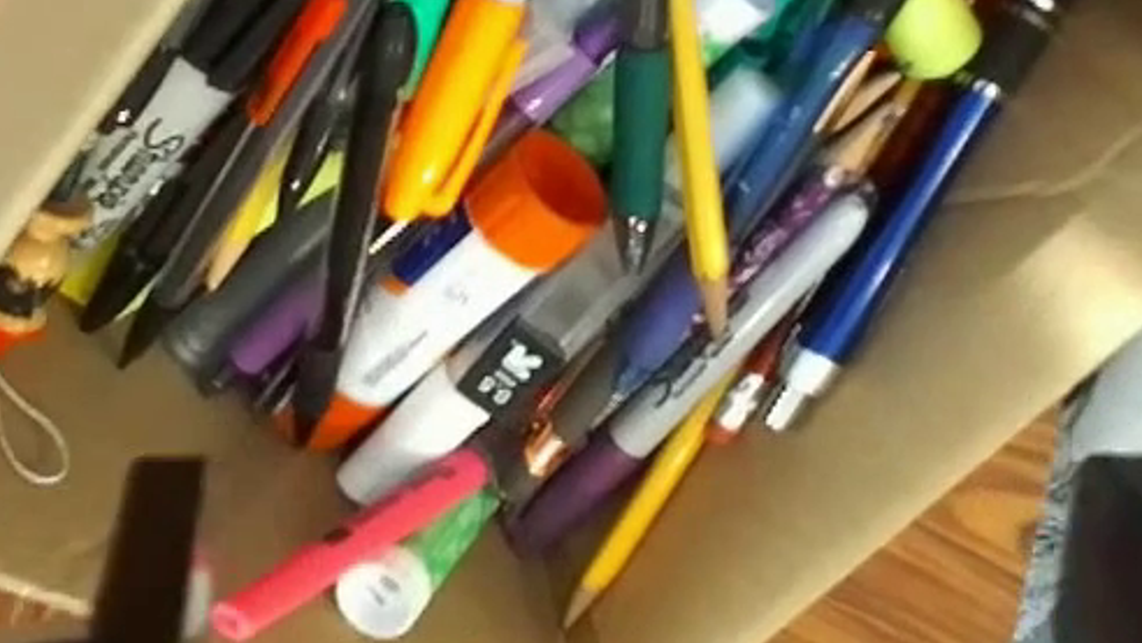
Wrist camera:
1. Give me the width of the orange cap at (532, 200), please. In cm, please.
2.8 cm.
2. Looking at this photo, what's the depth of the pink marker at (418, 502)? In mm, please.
400 mm.
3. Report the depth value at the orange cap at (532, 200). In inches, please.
14.4 in.
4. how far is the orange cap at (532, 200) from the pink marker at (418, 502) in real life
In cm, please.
7.9 cm.
